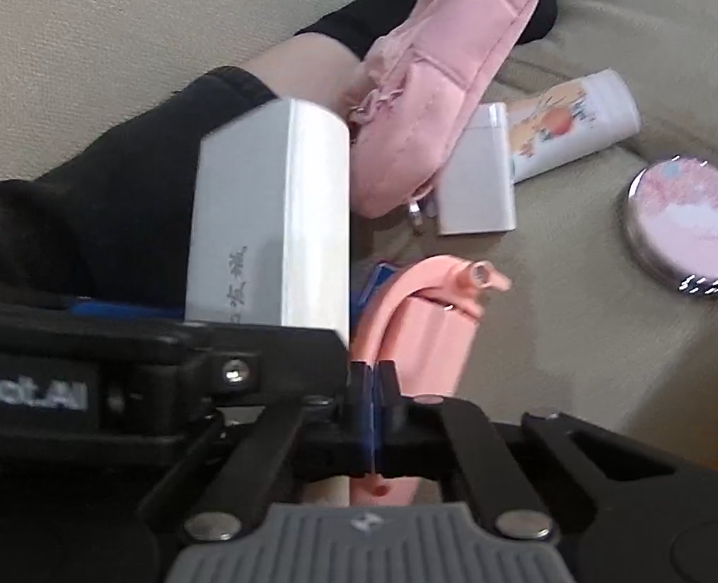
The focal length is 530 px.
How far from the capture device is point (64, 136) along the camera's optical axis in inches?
10.00

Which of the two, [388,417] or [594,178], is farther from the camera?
[594,178]

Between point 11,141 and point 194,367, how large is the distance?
242 millimetres

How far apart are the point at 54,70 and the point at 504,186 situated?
246mm

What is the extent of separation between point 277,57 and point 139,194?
0.10 meters

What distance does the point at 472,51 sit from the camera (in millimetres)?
172

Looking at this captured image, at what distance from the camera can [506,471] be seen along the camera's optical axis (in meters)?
0.07

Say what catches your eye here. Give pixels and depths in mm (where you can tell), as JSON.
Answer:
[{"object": "small white box", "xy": [479, 181], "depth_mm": 205}, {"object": "printed tube", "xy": [571, 132], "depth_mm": 218}, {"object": "pink pouch", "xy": [436, 75], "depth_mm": 172}, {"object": "round compact mirror", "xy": [698, 217]}]

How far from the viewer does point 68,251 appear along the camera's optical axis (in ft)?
0.64

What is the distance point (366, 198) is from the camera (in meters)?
0.20

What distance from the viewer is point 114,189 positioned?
0.21m

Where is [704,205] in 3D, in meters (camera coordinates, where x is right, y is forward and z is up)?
(0.153, 0.194, 0.035)

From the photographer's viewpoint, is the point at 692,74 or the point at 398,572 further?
the point at 692,74

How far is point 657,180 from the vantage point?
20.6 cm

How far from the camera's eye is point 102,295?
0.647 ft

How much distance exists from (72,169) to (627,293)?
25.0 cm

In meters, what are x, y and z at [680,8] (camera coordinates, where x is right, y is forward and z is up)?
(0.196, 0.242, 0.170)

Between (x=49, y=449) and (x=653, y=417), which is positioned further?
(x=653, y=417)
